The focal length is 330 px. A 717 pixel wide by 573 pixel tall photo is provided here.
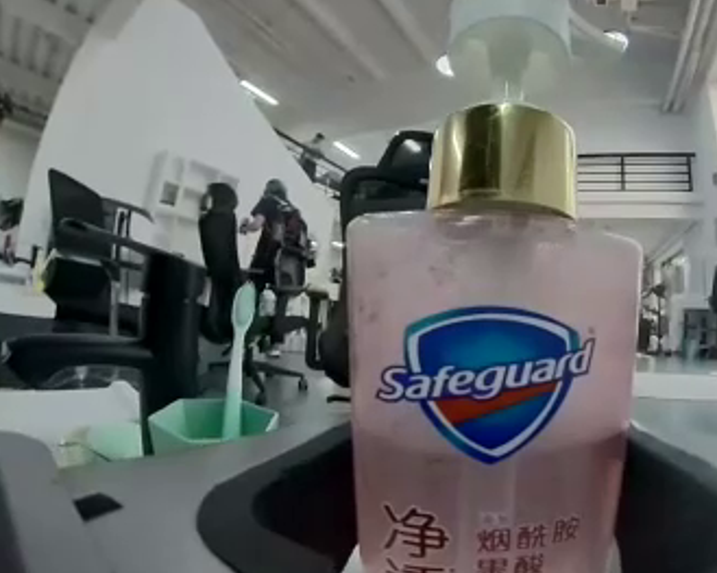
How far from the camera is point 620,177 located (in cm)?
509.7

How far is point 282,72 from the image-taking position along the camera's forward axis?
28.773 feet

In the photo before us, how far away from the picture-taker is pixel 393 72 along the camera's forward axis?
7.905 metres

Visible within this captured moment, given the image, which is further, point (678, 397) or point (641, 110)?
point (641, 110)

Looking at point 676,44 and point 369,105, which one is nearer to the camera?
point 676,44

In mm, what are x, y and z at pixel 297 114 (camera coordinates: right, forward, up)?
(-2202, 10257, 5333)

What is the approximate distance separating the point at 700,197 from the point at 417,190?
6.837 metres

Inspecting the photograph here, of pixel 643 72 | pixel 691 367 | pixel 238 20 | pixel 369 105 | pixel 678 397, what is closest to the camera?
pixel 678 397

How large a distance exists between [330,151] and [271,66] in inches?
116.36

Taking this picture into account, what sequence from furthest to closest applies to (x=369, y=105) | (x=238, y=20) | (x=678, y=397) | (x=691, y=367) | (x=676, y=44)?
(x=369, y=105), (x=238, y=20), (x=676, y=44), (x=691, y=367), (x=678, y=397)

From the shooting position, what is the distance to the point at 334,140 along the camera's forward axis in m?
9.740

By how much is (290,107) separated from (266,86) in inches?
42.35

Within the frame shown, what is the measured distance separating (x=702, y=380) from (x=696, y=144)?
5.203 meters

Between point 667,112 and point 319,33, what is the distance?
8306mm

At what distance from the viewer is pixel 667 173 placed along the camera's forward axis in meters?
4.433

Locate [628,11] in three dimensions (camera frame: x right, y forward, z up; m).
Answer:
(4.063, 3.195, 4.762)

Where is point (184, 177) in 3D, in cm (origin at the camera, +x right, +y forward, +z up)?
(-230.2, 427.8, 132.0)

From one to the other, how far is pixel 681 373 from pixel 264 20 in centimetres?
1046.6

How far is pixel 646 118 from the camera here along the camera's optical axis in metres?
4.667

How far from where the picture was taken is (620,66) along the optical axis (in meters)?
4.479

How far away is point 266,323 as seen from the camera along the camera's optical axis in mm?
2142

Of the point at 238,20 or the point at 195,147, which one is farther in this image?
the point at 238,20

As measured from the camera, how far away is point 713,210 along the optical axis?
10.863 feet
